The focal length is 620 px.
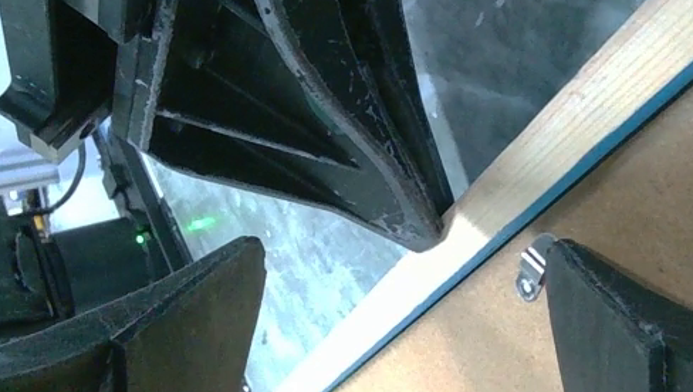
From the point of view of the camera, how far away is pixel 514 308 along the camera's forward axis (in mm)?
168

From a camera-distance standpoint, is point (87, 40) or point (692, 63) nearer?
point (692, 63)

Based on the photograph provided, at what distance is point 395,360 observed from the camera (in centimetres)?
22.5

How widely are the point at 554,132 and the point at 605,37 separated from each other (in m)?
0.027

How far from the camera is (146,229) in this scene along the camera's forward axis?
45.3cm

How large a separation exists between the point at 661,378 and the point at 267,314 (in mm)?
281

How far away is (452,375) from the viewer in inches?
7.83

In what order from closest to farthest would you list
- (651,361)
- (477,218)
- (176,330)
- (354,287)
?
(651,361) < (176,330) < (477,218) < (354,287)

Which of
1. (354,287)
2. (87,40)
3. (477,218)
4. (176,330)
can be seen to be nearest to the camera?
(176,330)

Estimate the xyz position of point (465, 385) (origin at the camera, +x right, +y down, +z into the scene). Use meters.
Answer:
(0.038, 0.060, 0.194)

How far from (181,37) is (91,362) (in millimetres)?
65

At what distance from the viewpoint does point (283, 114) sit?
0.149 m

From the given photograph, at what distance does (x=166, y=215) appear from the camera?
1.463 feet

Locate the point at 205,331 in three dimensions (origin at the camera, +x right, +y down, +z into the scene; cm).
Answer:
(-2.5, 2.4, 11.5)

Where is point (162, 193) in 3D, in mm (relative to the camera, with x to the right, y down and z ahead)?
(-126, -2, 450)

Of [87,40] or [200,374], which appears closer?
[200,374]

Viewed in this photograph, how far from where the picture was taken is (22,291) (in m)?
0.394

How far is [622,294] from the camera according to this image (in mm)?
98

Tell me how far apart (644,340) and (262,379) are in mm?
315

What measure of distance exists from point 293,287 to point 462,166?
0.477 ft

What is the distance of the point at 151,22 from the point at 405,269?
10.7 centimetres

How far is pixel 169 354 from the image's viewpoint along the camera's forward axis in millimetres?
101
